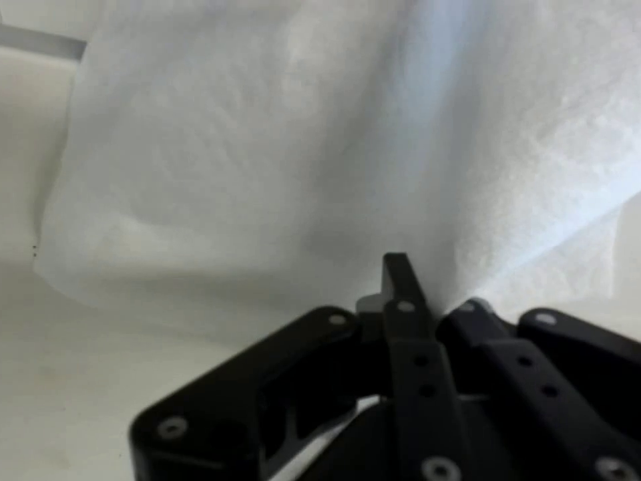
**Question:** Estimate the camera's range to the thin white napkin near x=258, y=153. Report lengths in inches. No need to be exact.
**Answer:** 7in.

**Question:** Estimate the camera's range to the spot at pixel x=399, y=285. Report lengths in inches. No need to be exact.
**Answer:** 6in.

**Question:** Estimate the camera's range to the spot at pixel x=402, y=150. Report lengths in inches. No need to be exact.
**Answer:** 6in.

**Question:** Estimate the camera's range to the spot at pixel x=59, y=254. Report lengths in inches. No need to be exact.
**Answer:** 8in.

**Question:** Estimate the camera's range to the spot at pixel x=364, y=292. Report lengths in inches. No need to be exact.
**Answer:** 7in.

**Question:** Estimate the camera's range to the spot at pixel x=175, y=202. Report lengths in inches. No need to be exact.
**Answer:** 7in.

